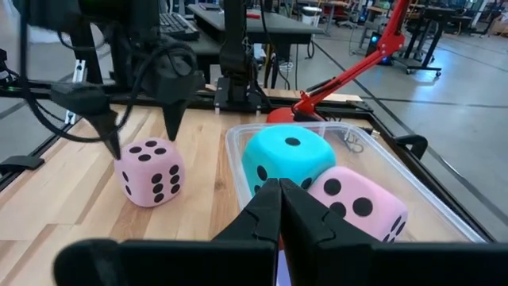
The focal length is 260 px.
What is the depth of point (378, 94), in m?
3.274
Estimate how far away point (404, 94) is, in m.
3.357
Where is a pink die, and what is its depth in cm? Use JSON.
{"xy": [148, 169], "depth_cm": 35.3}
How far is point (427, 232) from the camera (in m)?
0.248
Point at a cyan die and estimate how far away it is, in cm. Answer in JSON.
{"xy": [288, 153], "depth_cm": 26.3}
